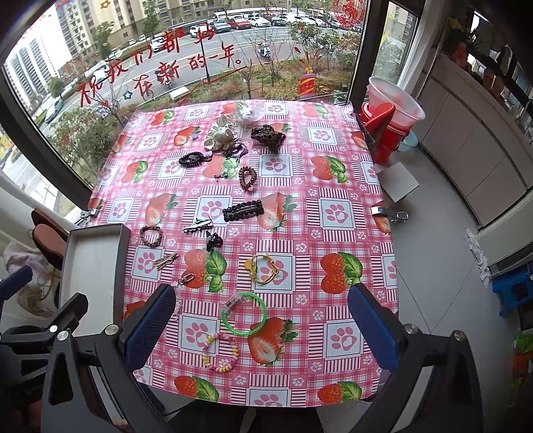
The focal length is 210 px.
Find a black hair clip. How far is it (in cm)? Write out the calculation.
Pixel: (247, 209)
Edges: (223, 215), (262, 206)
Size in the image = √((262 − 223)² + (215 − 206)²) = 40 px
Physical size ≈ 8.0 cm
Depth = focal length × physical size ÷ size in the image = 210 × 8.0 ÷ 40 = 42.0 cm
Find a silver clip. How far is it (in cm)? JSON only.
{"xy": [395, 217], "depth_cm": 40.1}
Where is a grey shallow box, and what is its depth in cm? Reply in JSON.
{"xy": [97, 250], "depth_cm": 37.6}
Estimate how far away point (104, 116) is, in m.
0.543
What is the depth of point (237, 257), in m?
0.371
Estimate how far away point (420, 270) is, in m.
0.860
